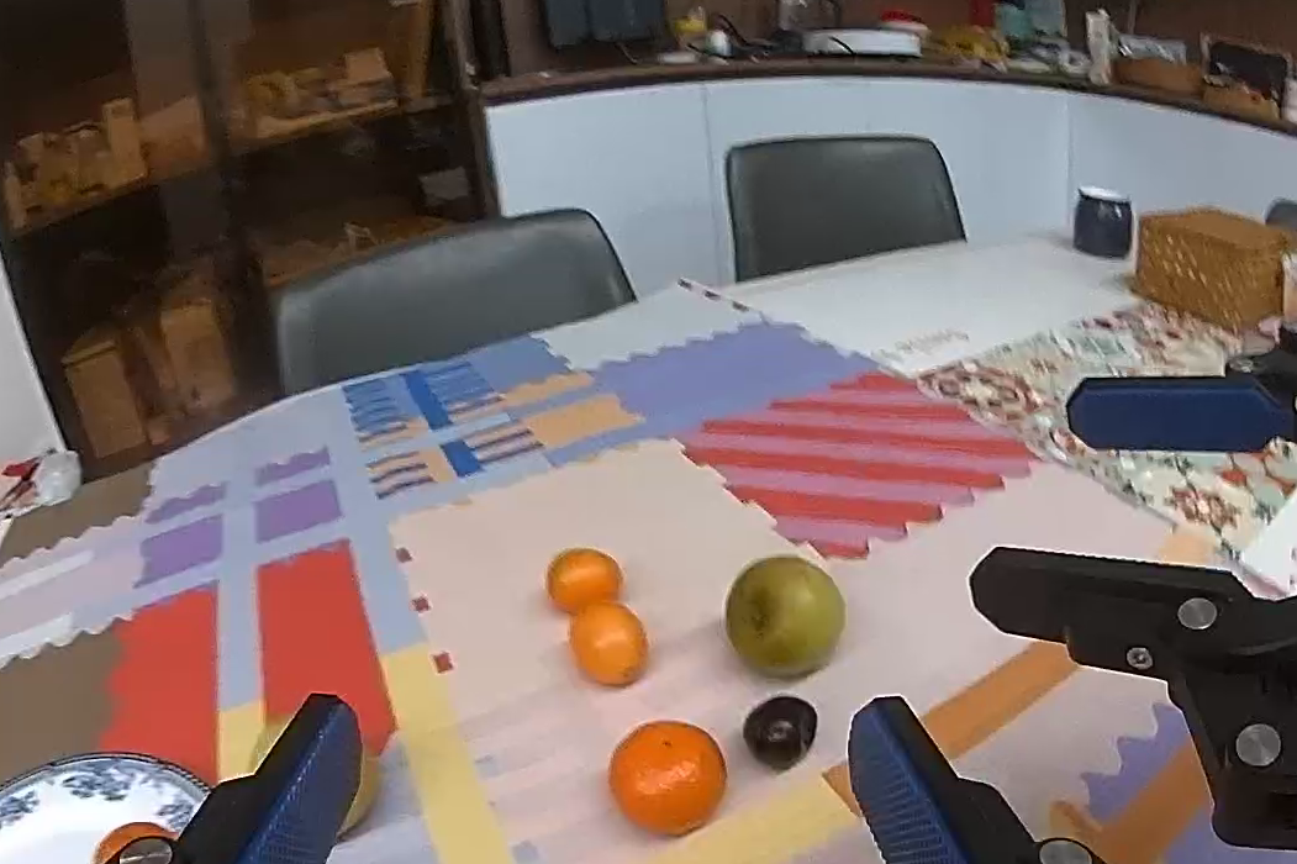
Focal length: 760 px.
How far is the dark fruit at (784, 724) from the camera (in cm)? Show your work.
Real span ≈ 2.7 cm
Opposite edges: (754, 756), (807, 702)
Span in the image = sqrt((807 - 754)^2 + (756 - 702)^2) = 76 px
Depth = focal length * real span / span in the image = 760 * 2.7 / 76 = 27.0 cm
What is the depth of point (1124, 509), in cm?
36.3
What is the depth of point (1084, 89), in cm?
144.5
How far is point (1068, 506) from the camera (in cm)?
37.4
